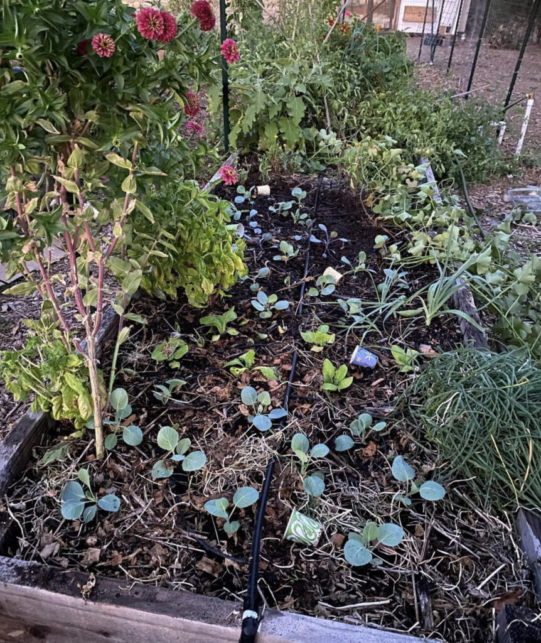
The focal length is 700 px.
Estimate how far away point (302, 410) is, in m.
2.05
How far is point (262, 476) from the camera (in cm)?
190.0
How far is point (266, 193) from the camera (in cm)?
299.9
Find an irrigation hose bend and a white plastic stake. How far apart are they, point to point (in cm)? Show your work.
Irrigation hose bend: pixel (469, 202), depth ≈ 326.5 cm
White plastic stake: pixel (524, 125), depth ≈ 397.0 cm
Difference across the image ≈ 75.7 cm
Depth difference = 397.0 - 326.5 = 70.5 cm
Straight-line distance = √(difference across the image² + depth difference²) = √(75.7² + 70.5²) = 103.4 cm
